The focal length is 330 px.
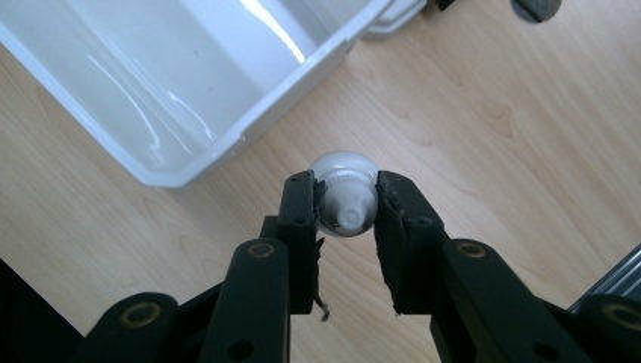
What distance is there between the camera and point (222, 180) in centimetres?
28.9

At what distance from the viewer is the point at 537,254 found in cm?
31.2

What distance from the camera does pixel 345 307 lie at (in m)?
0.303

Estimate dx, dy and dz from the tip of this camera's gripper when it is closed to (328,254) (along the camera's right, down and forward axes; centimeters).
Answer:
(-0.1, 6.0, 18.7)

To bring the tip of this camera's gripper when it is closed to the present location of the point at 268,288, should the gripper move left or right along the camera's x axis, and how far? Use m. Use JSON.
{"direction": "left", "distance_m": 0.018}

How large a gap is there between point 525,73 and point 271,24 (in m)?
0.234

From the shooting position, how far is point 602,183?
0.312 metres

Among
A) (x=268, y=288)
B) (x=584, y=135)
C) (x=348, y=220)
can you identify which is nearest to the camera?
(x=268, y=288)

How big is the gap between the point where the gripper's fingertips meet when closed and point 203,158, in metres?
0.083

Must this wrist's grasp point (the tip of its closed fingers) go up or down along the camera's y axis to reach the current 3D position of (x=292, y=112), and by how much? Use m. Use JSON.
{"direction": "up", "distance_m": 0.067}

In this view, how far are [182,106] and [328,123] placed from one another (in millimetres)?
127

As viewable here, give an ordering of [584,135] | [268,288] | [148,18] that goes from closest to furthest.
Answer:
[268,288] → [148,18] → [584,135]

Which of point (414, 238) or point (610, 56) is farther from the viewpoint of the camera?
point (610, 56)

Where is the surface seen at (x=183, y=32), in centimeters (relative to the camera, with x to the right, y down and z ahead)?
(-11.6, -12.6, 27.8)

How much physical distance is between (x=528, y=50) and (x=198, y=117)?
11.92 inches

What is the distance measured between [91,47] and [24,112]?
79 mm

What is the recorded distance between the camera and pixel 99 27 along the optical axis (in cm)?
27.3

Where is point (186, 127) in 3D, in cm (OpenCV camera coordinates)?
(-11.5, -4.6, 28.3)

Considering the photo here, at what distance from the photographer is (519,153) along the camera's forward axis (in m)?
0.304

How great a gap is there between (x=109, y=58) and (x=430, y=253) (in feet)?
1.013

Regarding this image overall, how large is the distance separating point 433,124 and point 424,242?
24.4cm

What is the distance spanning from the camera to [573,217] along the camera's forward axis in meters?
0.312

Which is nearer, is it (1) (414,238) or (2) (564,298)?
(1) (414,238)

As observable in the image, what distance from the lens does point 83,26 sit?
27.3 cm

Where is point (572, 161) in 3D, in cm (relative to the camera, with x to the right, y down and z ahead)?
(23.9, -1.9, 30.8)

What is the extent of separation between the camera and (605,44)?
0.995 ft
